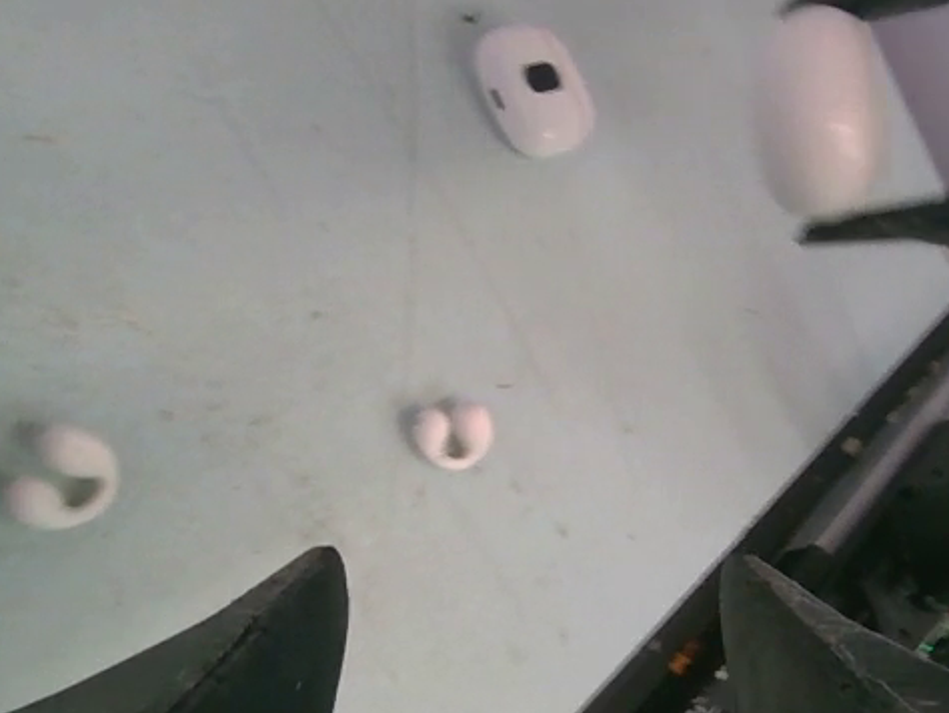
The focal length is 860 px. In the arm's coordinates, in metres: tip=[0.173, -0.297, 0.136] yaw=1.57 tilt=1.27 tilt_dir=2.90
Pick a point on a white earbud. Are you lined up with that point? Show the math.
White earbud: at (71, 449)
Where the gripper would land if lowered straight down: (256, 639)
Offset right in the image ~ -0.057 m
Offset up in the image ~ 0.043 m
Image right, in the arm's axes = (cos(yaw), sin(yaw)) = (cos(1.57), sin(1.57)) = (0.001, 1.000)
Image up, in the arm's axes = (-sin(yaw), cos(yaw)) = (-1.000, 0.001)
Move = offset right * image right + offset up * image up = -0.057 * (0.001, 1.000) + 0.043 * (-1.000, 0.001) = (-0.043, -0.057) m
Target = tip + move = (0.173, -0.297) + (-0.043, -0.057) = (0.130, -0.354) m
Distance to move = sqrt((-0.043)**2 + (-0.057)**2) = 0.071 m
Lined up (within 0.02 m)? 0.071 >= 0.02, so no
